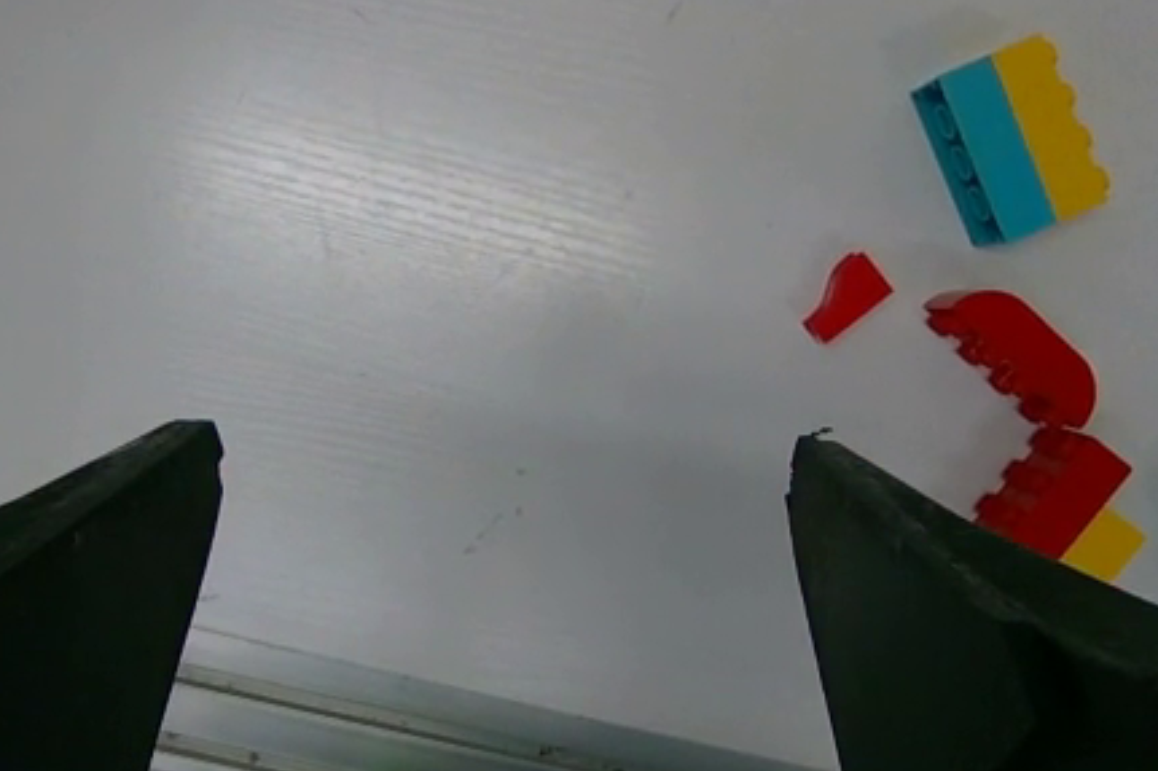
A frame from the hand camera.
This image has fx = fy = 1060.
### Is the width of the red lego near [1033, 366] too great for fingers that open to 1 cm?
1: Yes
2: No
1: Yes

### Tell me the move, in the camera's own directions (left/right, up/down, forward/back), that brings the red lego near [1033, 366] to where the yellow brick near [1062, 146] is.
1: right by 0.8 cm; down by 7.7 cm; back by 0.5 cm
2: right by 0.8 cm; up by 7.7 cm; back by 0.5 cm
2: right by 0.8 cm; up by 7.7 cm; back by 0.5 cm

